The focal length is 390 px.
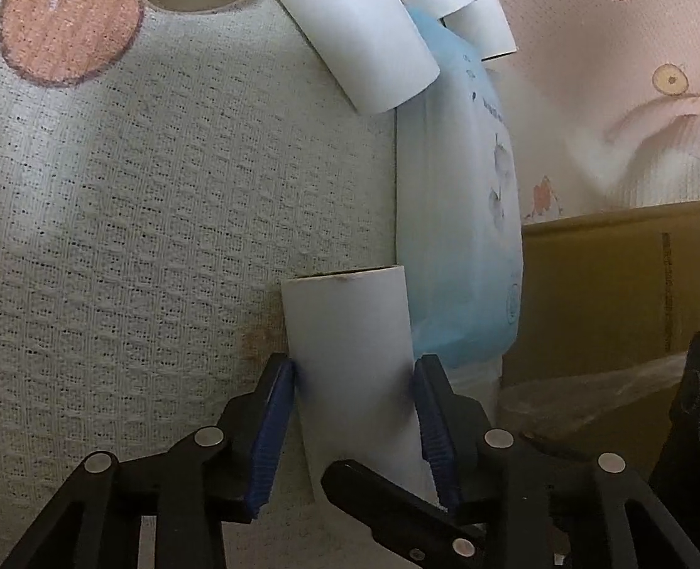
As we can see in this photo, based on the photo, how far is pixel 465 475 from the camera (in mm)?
70

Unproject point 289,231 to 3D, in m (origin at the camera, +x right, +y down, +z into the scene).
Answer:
(-0.022, -0.019, 0.139)

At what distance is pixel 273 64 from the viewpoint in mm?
132

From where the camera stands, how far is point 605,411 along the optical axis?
0.639 ft

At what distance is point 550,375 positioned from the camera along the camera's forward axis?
0.752 ft

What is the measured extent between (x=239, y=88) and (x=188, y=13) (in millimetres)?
36

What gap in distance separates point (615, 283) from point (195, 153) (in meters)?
0.234

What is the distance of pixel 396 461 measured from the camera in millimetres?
119

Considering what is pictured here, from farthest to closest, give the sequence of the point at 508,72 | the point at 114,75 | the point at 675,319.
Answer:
the point at 508,72, the point at 675,319, the point at 114,75

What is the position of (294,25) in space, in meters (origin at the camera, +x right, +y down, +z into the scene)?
(-0.025, -0.110, 0.137)

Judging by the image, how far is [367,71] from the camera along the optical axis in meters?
0.140

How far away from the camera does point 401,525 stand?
0.098 meters

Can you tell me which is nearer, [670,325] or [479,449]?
[479,449]

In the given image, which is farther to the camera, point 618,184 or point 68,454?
point 618,184

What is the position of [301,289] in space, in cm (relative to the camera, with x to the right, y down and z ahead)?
(-1.4, 0.2, 11.2)

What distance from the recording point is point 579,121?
1.344 feet

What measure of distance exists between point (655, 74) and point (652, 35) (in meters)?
0.073

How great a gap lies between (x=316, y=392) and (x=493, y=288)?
93 millimetres

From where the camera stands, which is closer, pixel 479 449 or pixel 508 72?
pixel 479 449

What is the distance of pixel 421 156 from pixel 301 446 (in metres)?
0.134

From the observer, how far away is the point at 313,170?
147 mm

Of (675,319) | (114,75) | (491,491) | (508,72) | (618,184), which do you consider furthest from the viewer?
(618,184)

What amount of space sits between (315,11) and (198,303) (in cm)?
11.9
